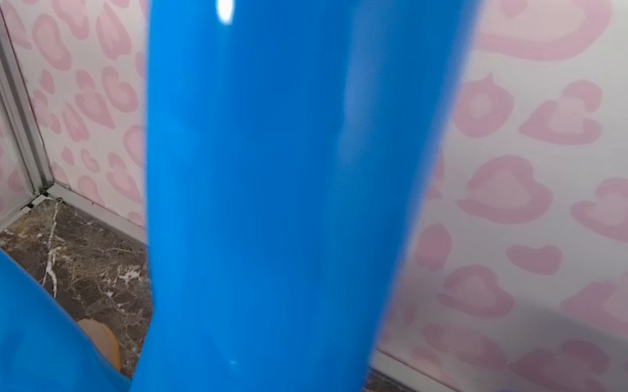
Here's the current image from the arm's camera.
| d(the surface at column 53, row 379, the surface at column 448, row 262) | 34.7 cm. |
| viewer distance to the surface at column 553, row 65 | 31.4 cm. |
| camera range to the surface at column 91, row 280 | 54.2 cm. |
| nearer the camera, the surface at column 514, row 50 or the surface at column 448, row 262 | The surface at column 514, row 50. |
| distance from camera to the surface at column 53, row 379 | 30.7 cm. |
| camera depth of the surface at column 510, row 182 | 37.4 cm. |
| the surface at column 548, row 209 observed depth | 37.6 cm. |
